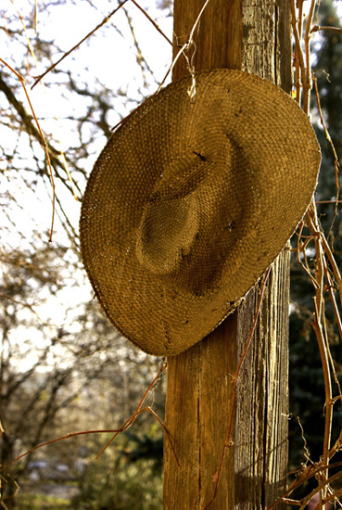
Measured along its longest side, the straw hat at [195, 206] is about three hundred fifty millimetres.
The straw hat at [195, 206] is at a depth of one thousand twenty-two millimetres.
